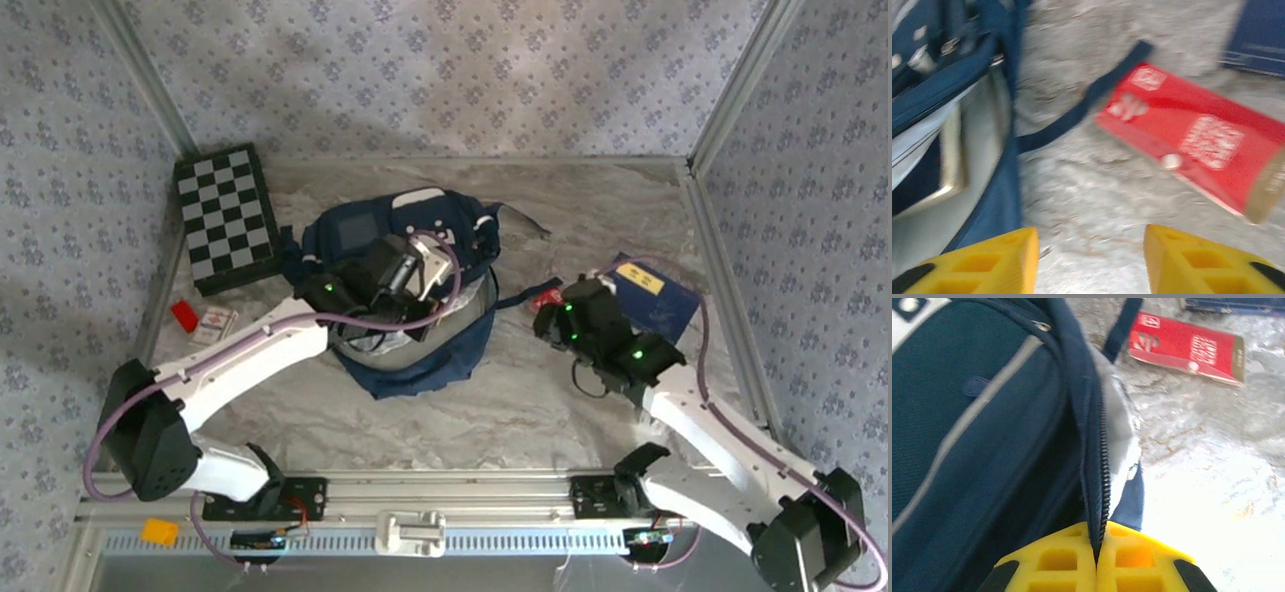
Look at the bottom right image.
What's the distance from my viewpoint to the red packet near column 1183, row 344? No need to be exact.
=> Somewhere near 0.31m.
